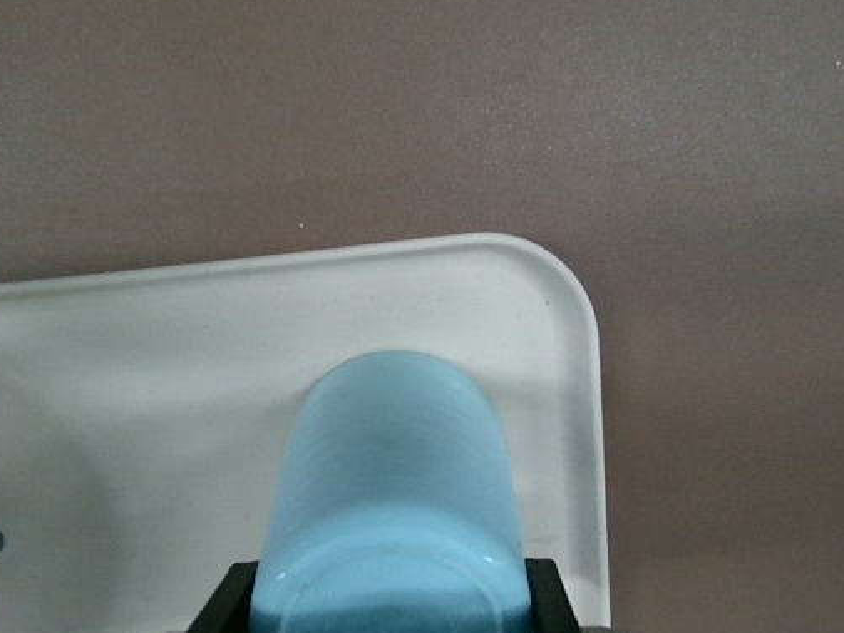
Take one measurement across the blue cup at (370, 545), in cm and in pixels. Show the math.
Actual size ≈ 5.2 cm
Opposite edges: (265, 545), (519, 545)
Size in pixels = 519 − 265 = 254 px
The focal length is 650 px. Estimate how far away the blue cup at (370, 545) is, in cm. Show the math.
Distance = focal length × actual size ÷ size in pixels = 650 × 5.2 ÷ 254 = 13.3 cm
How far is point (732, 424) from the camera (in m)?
0.211
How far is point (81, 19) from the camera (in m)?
0.172
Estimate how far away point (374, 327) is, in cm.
19.4
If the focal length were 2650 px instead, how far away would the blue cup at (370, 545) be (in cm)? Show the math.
Distance = focal length × actual size ÷ size in pixels = 2650 × 5.2 ÷ 254 = 54.3 cm
